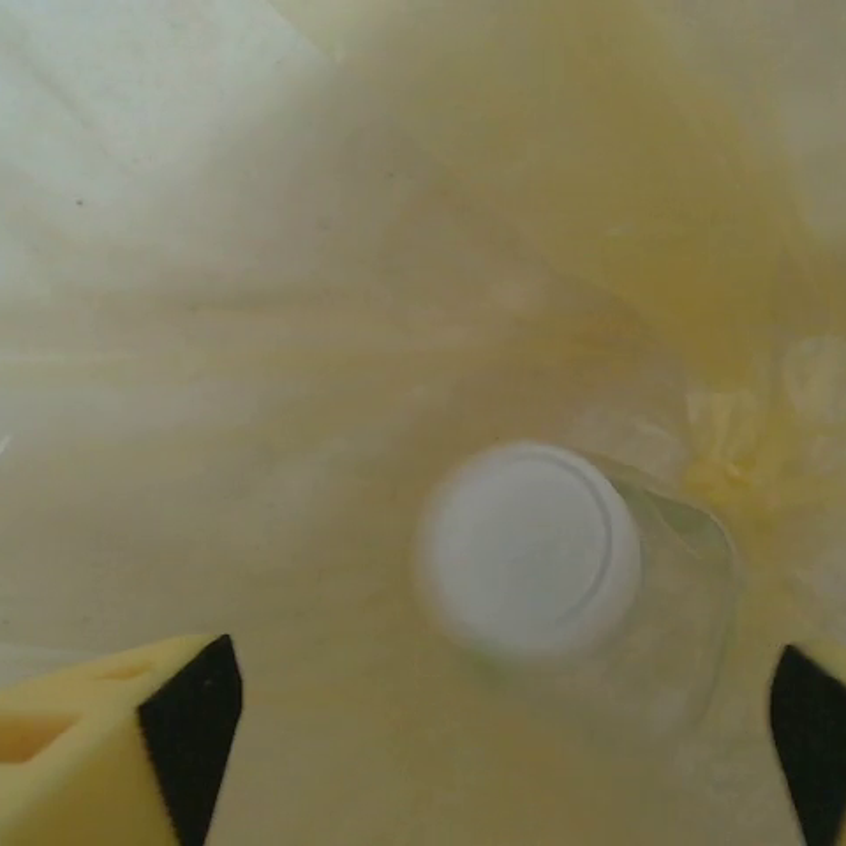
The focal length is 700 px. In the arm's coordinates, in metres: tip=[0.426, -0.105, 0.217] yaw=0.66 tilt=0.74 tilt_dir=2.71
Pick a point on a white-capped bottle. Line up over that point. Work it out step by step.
White-capped bottle: pixel (630, 603)
Where the gripper would land: (696, 587)
Gap right in the image: about -0.026 m
Gap up in the image: about -0.006 m
Image right, in the arm's axes = (cos(yaw), sin(yaw)) = (cos(0.66), sin(0.66)) = (0.790, 0.613)
Image up, in the arm's axes = (-sin(yaw), cos(yaw)) = (-0.613, 0.790)
Move = gap right * image right + gap up * image up = -0.026 * (0.790, 0.613) + (-0.006) * (-0.613, 0.790) = (-0.017, -0.021) m
Target = tip + move = (0.426, -0.105) + (-0.017, -0.021) = (0.409, -0.126) m
Length of the move = sqrt((-0.017)^2 + (-0.021)^2) = 0.027 m
Already lined up (within 0.02 m)? 0.027 >= 0.02, so no
